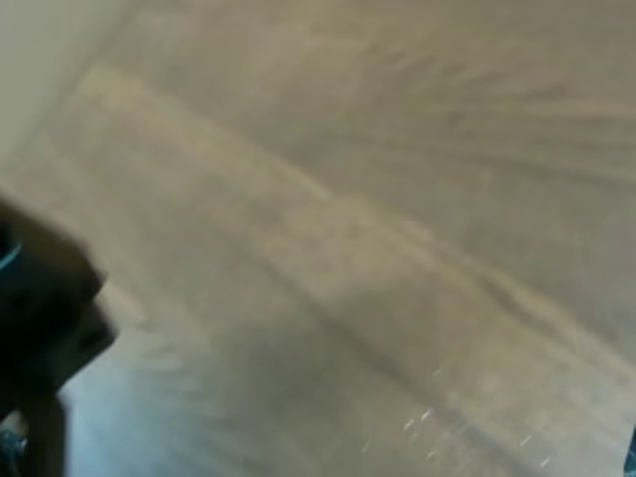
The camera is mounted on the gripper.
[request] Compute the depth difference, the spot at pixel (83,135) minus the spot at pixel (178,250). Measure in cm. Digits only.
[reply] 22.6
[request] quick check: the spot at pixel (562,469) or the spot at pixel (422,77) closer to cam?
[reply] spot at pixel (562,469)
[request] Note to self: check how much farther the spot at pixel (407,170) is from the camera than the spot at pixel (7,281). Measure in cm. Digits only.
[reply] 29.8
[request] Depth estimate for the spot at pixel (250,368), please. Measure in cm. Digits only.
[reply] 43.9
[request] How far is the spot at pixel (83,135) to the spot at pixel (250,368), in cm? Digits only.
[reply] 45.8
